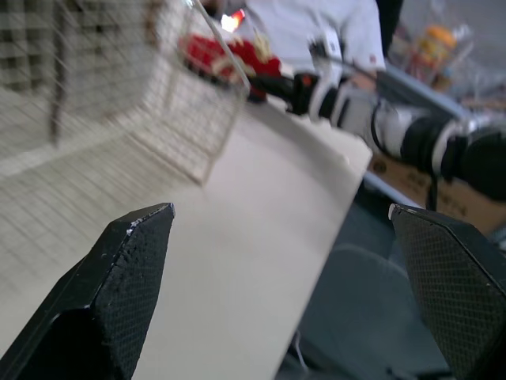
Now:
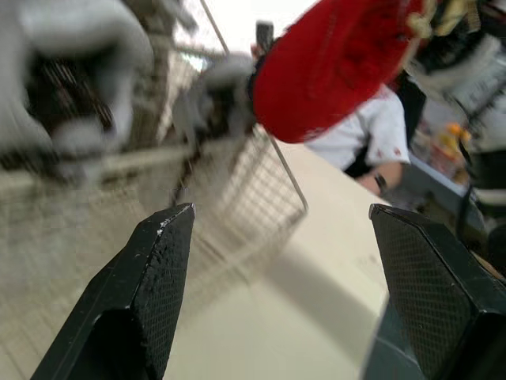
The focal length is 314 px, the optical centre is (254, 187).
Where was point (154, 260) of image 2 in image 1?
on the gripper
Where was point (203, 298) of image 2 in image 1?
[148, 202]
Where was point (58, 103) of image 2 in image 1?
out of view
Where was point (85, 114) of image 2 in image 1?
out of view
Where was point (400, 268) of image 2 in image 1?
on the gripper
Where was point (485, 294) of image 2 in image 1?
on the gripper
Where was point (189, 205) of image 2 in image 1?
on the gripper
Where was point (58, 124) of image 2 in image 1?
out of view
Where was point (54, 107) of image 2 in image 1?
out of view
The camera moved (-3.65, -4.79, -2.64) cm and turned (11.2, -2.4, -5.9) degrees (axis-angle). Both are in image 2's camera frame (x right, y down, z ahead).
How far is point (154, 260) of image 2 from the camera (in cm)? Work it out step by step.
Same point in image 1: it moves with the camera, so can't triangulate
Depth by eye ≈ 6.7 cm
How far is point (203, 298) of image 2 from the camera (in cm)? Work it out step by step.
Same point in image 1: (148, 202)
Lens distortion: small
Without the rotation = (148, 202) rotated by (-11.2, 2.4, 5.9) degrees = (156, 254)
Disparity in x = 156 − 203 = -47 px
Pixels from centre = 156 − 254 = -98 px
Depth = (focal length × move right − pixels from centre × move ahead) ÷ disparity = (314 × (-3.65) − (-98) × (-2.64)) ÷ (-47) = (-1146.1 − 258.72) ÷ (-47) = -1404.82 ÷ (-47) = 29.9 cm
